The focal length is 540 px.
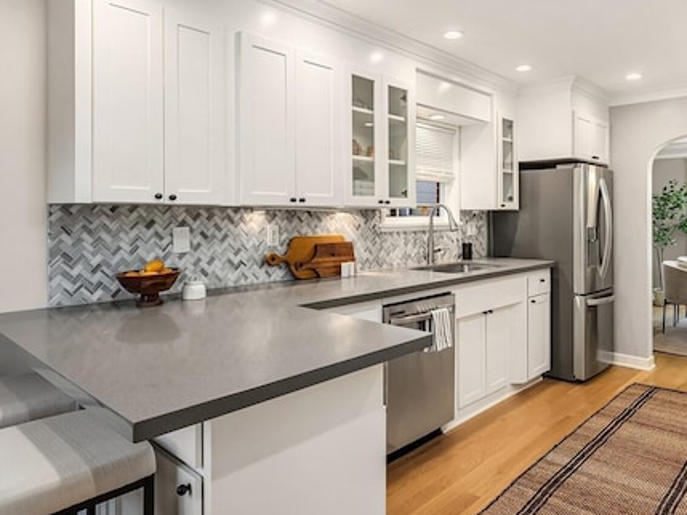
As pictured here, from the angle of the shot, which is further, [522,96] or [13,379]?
[522,96]

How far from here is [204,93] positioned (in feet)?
7.77

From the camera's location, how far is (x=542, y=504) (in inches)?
93.3

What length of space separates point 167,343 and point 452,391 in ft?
6.39

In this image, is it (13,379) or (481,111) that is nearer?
(13,379)

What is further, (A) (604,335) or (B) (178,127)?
(A) (604,335)

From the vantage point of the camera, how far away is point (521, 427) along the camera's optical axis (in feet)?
10.7

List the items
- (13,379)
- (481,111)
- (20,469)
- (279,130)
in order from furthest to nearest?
(481,111) > (279,130) > (13,379) > (20,469)

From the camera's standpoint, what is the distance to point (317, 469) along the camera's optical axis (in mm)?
1465

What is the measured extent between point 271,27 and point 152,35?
0.62m

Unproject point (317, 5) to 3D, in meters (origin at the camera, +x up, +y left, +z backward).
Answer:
(1.29, 0.12, -2.75)

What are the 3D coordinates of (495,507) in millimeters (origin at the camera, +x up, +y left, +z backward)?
(-1114, -680, -2369)

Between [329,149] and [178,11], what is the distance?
37.0 inches

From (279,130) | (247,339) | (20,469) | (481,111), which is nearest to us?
(20,469)

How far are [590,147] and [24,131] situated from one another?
3948 millimetres

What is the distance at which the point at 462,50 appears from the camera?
3.48 m

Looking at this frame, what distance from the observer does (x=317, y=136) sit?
2793mm

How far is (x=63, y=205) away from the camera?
7.59ft

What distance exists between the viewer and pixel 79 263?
236 centimetres

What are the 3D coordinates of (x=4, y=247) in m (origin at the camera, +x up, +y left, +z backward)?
(0.04, 1.30, -2.20)

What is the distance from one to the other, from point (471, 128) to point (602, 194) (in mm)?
1206

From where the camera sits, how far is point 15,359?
2235 mm

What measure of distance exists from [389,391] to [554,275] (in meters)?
2.16
